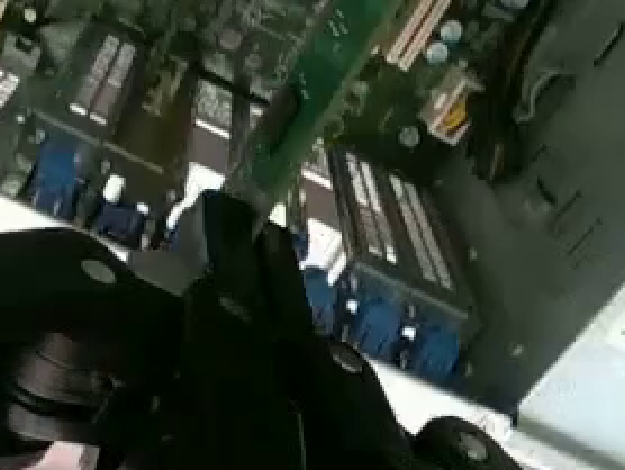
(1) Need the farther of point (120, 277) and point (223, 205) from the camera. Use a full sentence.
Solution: Of point (120, 277) and point (223, 205), the more remote from the camera is point (223, 205).
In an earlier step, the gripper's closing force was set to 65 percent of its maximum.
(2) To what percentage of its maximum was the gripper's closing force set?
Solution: The closing force was set to 65 percent of its maximum.
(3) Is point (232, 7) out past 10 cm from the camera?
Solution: Yes
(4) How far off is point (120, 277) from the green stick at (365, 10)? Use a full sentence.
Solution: Going straight from the green stick at (365, 10) to point (120, 277) covers 7.2 cm.
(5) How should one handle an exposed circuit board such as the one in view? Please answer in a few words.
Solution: Gently, by its edges.
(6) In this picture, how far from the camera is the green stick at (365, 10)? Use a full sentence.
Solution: Seen from the camera, the green stick at (365, 10) lies at a depth of 16.5 cm.
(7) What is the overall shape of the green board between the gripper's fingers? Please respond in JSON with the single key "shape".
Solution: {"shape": "long, thin rectangle"}
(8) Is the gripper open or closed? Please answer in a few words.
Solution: Nearly closed.
